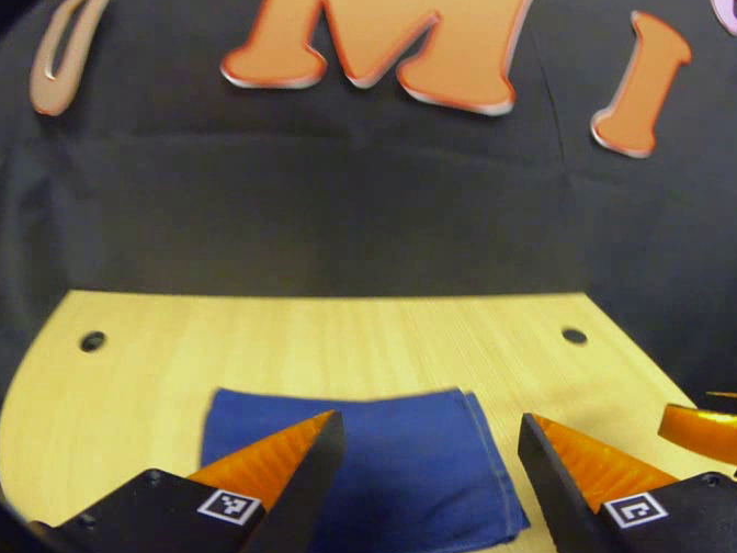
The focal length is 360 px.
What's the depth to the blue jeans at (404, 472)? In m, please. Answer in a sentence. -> From where the picture was taken, the blue jeans at (404, 472) is about 0.304 m away.
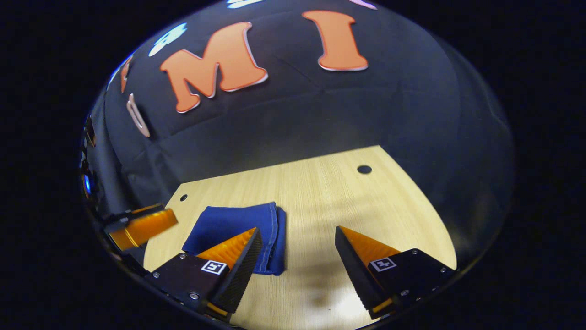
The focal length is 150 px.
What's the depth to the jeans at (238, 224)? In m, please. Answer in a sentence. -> From where the picture was taken, the jeans at (238, 224) is about 0.373 m away.
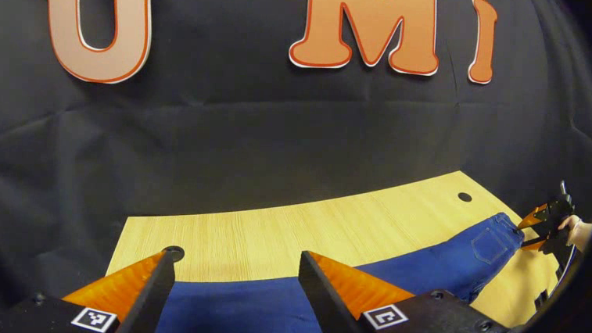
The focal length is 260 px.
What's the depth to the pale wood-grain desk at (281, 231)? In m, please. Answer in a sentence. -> From where the picture was taken, the pale wood-grain desk at (281, 231) is about 0.509 m away.
